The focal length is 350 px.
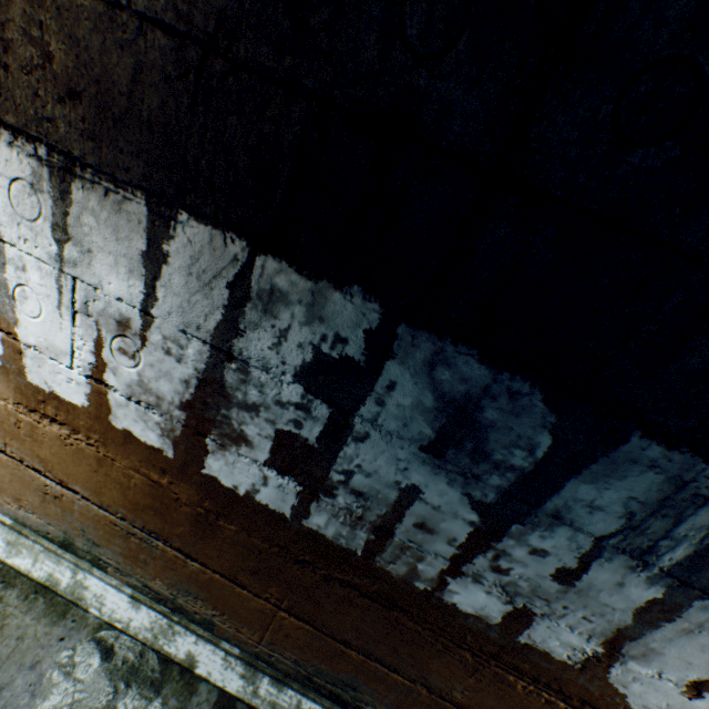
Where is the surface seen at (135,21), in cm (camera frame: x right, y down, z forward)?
(-46, -70, 74)

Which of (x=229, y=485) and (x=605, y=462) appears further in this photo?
(x=229, y=485)

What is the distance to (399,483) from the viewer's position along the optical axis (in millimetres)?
1035

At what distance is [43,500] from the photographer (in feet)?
5.14

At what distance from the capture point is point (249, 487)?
120cm

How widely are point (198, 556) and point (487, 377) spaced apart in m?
1.34

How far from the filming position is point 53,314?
1.13 meters

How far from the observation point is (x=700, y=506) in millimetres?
835

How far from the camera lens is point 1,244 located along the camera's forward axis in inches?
42.6

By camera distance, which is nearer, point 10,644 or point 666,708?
point 666,708

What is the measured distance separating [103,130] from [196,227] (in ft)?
1.02

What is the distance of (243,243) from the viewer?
88cm

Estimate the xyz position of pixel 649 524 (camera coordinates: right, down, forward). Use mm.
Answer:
(737, 424, 885)

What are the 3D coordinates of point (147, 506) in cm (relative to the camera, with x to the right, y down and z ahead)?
(-81, 60, 139)

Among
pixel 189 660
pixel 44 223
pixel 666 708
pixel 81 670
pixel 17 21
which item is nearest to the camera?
pixel 17 21

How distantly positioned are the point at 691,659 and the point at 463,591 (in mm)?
630

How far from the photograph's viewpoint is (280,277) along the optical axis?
890mm

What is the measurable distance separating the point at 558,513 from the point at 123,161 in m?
1.43

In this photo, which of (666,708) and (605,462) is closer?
(605,462)

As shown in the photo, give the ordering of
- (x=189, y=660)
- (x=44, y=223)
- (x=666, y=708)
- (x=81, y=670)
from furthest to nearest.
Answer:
(x=189, y=660) → (x=81, y=670) → (x=666, y=708) → (x=44, y=223)

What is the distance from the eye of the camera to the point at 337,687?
5.01ft

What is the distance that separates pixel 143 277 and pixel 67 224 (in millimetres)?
260

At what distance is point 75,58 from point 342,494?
4.26ft
